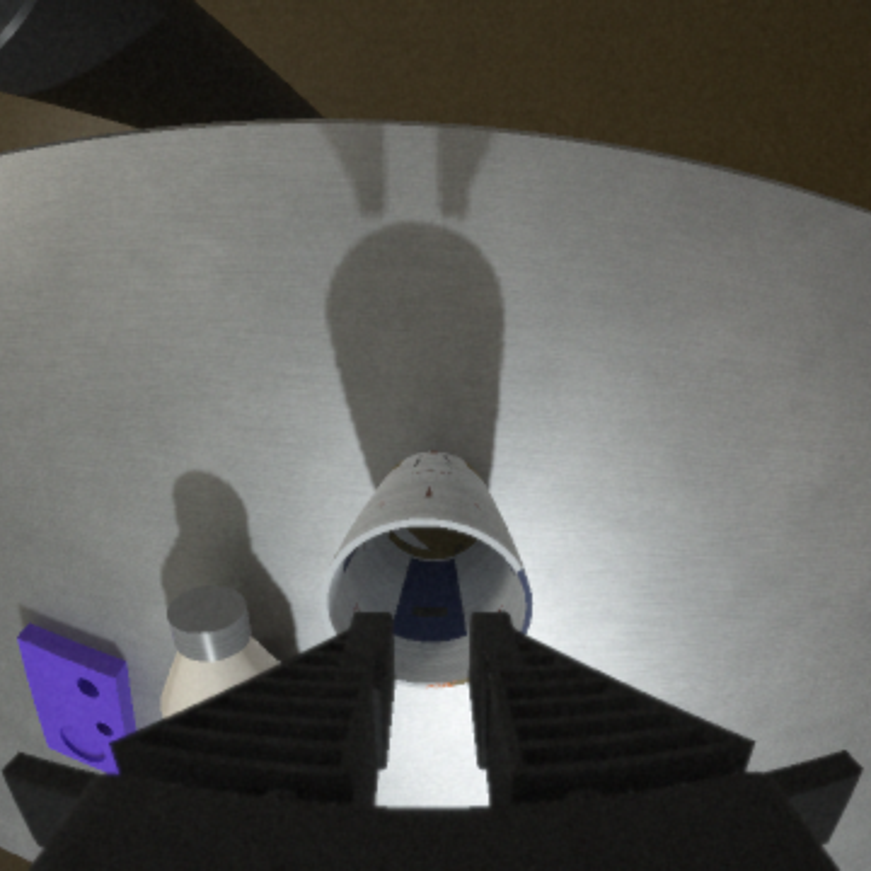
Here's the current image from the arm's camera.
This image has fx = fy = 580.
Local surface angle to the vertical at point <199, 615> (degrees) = 0 deg
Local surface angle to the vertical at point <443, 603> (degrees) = 7 deg
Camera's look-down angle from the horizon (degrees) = 71 deg
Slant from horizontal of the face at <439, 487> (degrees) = 83 deg
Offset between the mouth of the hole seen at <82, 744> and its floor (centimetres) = 0.4cm
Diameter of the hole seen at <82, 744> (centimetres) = 3.0cm
